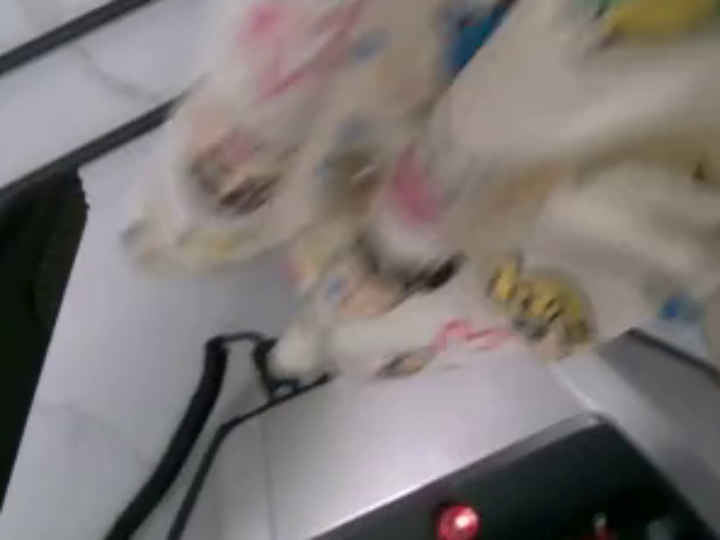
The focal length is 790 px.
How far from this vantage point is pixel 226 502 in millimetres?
528

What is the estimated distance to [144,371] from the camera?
0.794 m

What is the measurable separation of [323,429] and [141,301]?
339 millimetres

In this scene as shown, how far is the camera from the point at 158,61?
87.7cm

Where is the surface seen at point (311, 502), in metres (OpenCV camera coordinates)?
(-0.033, 0.155, 0.534)

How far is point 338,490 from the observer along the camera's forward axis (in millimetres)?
538

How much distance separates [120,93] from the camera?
865 mm

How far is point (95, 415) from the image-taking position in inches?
30.67

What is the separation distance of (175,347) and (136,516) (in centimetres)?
16.5

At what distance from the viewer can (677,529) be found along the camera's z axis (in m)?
0.616

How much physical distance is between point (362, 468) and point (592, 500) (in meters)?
0.172

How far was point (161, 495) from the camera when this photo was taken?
747 millimetres

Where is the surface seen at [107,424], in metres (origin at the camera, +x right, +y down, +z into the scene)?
(-0.251, 0.154, 0.778)

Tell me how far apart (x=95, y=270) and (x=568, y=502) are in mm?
514

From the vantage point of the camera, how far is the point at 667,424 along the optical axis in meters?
0.563

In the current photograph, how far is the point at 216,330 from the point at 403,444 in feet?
1.042

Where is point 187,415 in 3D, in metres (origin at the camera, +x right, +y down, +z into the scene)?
(-0.161, 0.136, 0.736)
